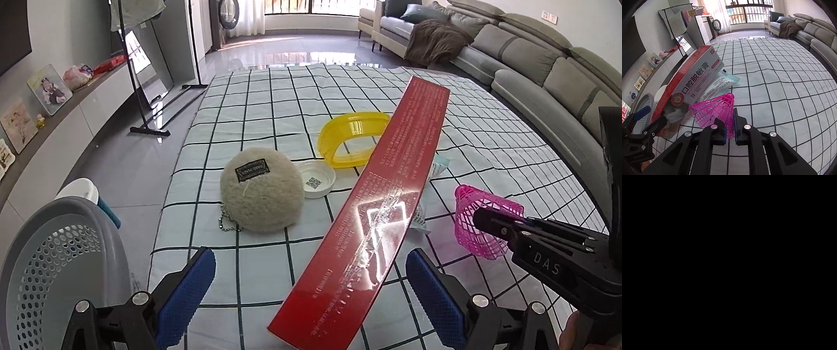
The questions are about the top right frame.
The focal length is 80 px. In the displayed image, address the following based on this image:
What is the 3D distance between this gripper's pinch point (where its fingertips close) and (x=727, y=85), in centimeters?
6.4

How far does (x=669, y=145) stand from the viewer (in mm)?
120

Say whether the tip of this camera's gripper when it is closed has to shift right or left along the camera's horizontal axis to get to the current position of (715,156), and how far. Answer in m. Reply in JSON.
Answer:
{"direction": "left", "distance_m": 0.025}

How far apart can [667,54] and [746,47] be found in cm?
135.5

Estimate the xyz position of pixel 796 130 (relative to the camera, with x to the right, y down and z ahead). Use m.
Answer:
(0.116, 0.067, 0.098)

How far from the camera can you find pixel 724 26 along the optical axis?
2326 millimetres

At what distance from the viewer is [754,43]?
339 mm

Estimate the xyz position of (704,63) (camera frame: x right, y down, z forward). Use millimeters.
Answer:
(-40, -46, 124)

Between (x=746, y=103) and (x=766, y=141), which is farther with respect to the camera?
(x=746, y=103)

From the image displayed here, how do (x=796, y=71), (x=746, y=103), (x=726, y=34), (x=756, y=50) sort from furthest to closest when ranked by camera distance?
(x=726, y=34) → (x=756, y=50) → (x=796, y=71) → (x=746, y=103)

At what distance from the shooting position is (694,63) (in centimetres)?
11.2

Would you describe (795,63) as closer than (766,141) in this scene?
No

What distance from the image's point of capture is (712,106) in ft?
0.358

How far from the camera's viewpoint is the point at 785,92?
0.484 ft

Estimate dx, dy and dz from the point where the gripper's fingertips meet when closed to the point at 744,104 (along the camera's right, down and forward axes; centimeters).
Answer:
(2.6, -1.3, 2.8)

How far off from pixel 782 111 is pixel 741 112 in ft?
0.254

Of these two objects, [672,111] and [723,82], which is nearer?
[672,111]

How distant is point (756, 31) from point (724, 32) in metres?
1.192

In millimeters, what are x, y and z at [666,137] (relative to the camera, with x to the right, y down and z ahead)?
(-140, 100, 122)

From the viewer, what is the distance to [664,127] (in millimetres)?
111

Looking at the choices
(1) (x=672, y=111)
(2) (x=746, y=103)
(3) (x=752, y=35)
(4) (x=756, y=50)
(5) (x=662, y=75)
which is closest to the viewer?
(1) (x=672, y=111)

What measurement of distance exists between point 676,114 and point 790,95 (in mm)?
231

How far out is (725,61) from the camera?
0.272 metres

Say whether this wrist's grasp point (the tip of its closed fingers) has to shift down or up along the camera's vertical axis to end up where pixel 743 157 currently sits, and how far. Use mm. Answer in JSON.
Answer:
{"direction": "down", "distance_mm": 65}

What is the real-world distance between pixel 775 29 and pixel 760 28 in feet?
4.958

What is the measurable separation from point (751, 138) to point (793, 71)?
0.229 metres

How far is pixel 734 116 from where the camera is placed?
3.83 inches
